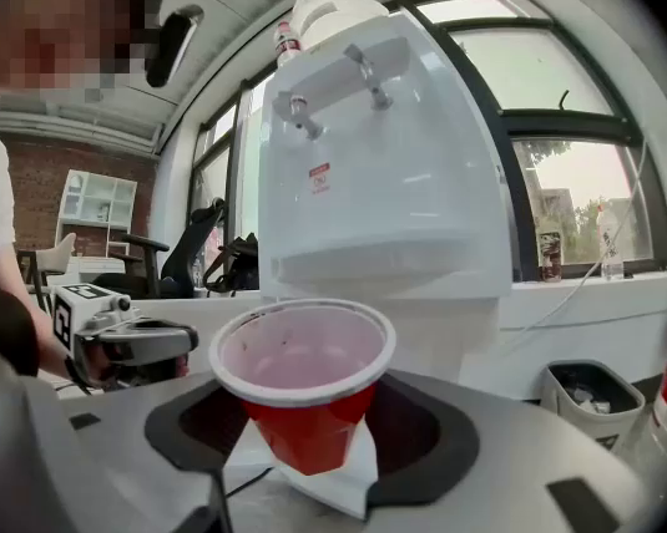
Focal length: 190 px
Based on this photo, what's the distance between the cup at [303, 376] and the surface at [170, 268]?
136.4 centimeters

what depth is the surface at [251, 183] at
129.3 centimeters

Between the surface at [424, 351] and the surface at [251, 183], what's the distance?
151.1 centimeters

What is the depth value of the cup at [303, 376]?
10.4 centimeters

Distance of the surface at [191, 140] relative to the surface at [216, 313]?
266.7 centimeters

